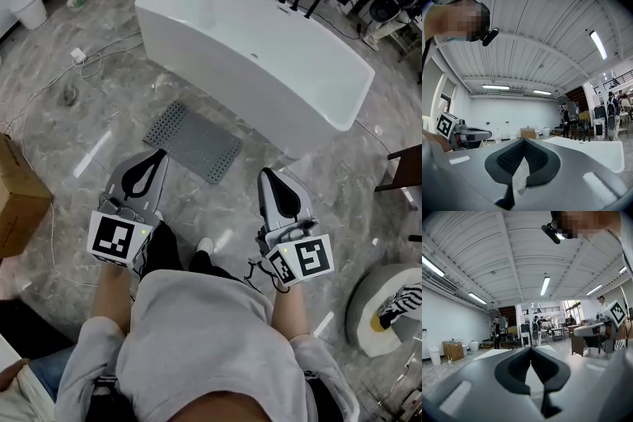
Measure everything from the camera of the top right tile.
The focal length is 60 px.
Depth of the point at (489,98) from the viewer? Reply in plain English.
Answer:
The depth of the point at (489,98) is 3.55 m.
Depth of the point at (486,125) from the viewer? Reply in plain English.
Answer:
The depth of the point at (486,125) is 3.09 m.
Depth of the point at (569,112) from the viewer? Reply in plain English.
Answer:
The depth of the point at (569,112) is 3.58 m.
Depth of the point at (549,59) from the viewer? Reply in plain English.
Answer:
The depth of the point at (549,59) is 1.76 m.
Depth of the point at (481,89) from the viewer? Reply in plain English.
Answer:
The depth of the point at (481,89) is 3.05 m.
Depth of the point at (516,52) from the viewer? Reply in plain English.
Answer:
The depth of the point at (516,52) is 1.47 m.
